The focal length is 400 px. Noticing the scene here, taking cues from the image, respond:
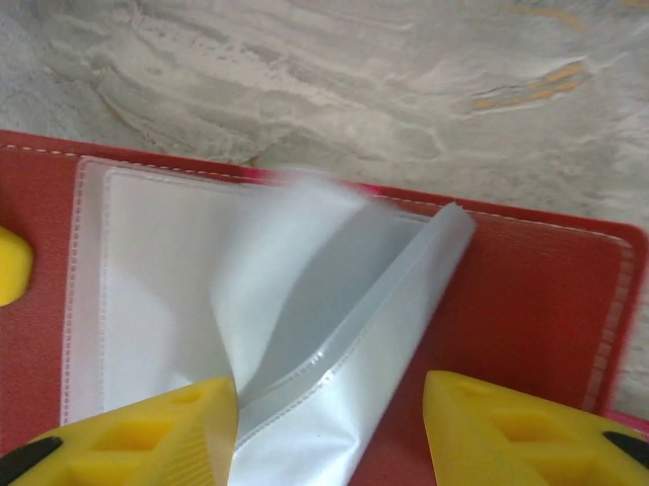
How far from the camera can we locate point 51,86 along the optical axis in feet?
0.53

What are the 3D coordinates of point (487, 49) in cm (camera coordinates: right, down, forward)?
(3.8, -4.6, 9.3)

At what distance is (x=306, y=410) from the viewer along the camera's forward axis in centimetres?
9.1

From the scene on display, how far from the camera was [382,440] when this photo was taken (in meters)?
0.10

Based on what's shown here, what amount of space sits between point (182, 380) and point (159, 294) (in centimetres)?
2.5

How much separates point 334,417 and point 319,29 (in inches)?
4.04

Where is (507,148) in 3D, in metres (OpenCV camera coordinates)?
(0.043, -0.023, 0.094)

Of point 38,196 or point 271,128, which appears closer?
point 38,196

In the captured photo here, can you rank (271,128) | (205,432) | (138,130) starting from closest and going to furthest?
(205,432)
(271,128)
(138,130)

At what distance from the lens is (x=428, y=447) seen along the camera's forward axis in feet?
0.32

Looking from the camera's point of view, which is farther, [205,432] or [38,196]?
[38,196]

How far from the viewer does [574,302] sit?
0.09 meters

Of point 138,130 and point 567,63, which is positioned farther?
point 138,130

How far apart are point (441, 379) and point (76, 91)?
0.17 m

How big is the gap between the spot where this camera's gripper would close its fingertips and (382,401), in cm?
1.3

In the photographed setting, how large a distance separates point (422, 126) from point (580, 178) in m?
0.04

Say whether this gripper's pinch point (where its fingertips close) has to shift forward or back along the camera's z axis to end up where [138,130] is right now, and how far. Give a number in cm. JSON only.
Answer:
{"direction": "forward", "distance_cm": 5.0}

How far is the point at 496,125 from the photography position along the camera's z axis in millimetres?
94

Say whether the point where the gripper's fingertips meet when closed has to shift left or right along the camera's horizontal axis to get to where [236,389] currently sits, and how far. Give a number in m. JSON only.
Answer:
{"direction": "left", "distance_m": 0.023}

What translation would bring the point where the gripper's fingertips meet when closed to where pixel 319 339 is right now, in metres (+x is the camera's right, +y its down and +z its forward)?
(-0.003, -0.012, 0.004)

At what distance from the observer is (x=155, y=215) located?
10.5 centimetres

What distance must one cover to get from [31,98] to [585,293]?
213mm

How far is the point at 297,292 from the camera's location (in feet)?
0.33

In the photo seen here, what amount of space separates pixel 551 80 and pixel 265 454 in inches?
4.33

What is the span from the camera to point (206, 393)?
80 mm

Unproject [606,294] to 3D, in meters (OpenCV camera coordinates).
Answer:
(0.062, 0.011, 0.086)

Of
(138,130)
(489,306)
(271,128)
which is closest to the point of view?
(489,306)
